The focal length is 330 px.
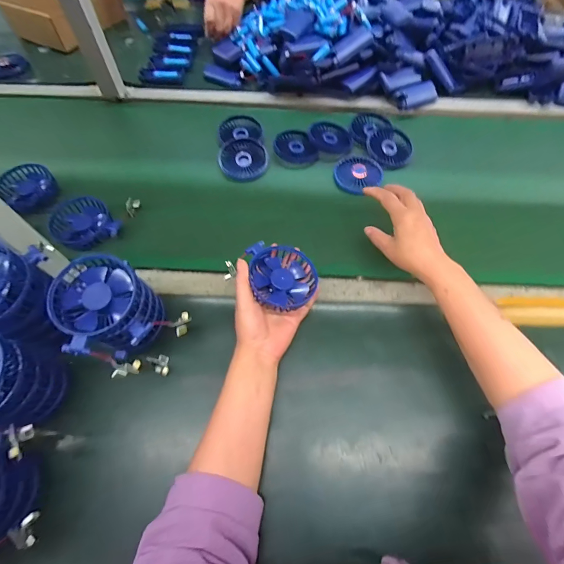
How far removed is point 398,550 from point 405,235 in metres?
0.352

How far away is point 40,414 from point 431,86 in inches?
32.97

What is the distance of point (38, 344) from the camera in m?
0.373

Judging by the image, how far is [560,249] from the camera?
54.7 centimetres

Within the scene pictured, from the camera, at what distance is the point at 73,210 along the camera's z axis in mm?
532

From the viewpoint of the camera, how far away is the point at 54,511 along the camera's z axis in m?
0.374

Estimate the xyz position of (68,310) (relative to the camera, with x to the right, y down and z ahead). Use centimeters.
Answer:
(-23.4, 3.1, 36.6)

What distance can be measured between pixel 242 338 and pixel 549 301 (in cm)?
44.1

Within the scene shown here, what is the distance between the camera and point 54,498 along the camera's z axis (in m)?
0.378

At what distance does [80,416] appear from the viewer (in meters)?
0.420

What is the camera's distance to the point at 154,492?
452 mm

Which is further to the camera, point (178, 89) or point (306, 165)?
point (178, 89)

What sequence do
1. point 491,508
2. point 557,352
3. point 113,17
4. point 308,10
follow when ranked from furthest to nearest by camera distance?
point 113,17, point 308,10, point 557,352, point 491,508

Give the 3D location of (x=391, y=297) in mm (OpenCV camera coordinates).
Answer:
(162, 22, 493)

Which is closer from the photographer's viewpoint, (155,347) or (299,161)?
(155,347)

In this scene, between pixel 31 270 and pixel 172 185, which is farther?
pixel 172 185

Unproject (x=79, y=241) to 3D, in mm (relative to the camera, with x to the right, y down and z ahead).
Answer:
(-318, -64, 524)

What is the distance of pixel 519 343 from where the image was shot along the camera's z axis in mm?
362

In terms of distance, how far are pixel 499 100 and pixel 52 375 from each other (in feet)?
2.962

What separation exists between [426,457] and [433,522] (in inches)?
2.52

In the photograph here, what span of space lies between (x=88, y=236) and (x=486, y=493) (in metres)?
0.633

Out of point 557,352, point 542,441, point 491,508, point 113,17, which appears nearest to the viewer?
point 542,441

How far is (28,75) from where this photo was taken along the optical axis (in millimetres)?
724
